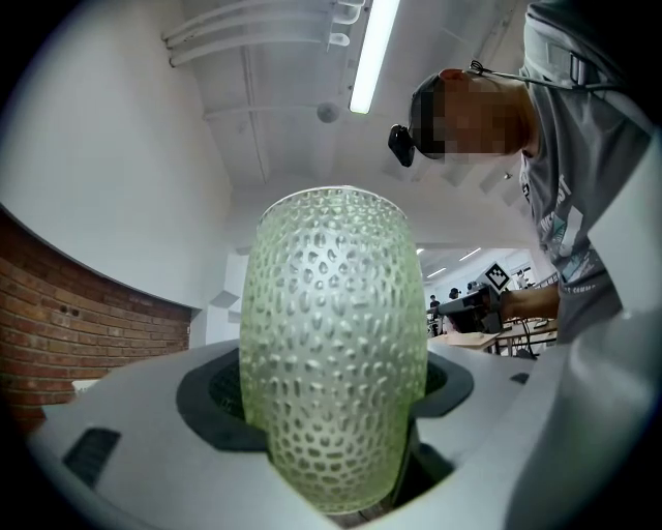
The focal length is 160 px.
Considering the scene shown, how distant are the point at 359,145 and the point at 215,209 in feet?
6.507

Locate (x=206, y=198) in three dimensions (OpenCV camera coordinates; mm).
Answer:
(-1257, -654, 1283)

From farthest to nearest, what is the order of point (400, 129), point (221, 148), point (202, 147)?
point (221, 148) → point (202, 147) → point (400, 129)

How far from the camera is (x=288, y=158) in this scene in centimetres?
187.3

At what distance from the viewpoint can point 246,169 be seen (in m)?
1.710

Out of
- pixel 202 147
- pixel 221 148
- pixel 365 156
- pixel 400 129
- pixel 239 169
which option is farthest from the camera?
pixel 365 156

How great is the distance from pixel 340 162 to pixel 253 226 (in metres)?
1.499

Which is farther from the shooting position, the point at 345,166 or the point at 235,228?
the point at 345,166

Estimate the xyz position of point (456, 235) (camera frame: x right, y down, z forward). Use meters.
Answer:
(2.071, -0.439, 2.124)

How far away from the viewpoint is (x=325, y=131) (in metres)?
1.595

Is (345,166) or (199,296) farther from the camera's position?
(345,166)

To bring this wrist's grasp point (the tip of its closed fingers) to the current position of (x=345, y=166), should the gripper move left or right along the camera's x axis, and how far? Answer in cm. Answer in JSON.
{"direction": "right", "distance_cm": 23.3}

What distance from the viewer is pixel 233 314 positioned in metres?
1.884

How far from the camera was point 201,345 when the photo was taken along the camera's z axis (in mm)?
1097

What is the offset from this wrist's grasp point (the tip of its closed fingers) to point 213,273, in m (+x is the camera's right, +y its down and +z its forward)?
(-1.171, 0.062, 1.244)

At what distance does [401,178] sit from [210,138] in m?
2.815

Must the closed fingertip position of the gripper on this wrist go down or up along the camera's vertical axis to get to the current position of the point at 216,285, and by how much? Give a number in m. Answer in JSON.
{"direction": "down", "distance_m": 0.170}

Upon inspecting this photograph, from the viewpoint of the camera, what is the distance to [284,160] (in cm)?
189.5

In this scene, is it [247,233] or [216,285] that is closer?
[216,285]

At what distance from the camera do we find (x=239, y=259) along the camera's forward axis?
5.721ft

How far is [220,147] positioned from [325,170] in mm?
1425

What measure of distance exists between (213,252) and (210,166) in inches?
36.81

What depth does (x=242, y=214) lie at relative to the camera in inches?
70.42

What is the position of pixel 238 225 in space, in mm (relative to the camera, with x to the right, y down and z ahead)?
(-1116, -455, 1727)

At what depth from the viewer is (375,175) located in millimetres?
2317

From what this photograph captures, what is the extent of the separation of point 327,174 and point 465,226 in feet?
8.452

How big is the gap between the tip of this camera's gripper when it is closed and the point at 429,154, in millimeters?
352
